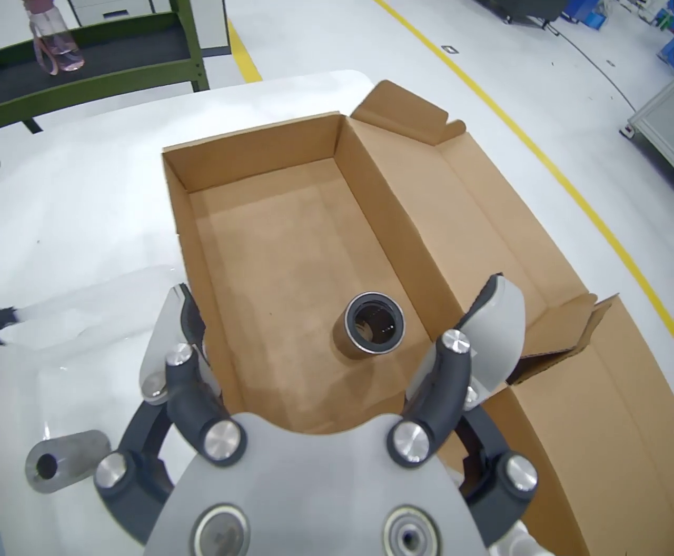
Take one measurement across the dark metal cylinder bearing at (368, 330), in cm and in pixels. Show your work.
Real size ≈ 5.0 cm
Edge pixels: (361, 294), (374, 355)
Apparent size = √((374 - 361)² + (355 - 294)²) = 62 px
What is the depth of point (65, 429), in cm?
21.2
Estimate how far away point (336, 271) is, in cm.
29.3
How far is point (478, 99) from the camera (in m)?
1.568
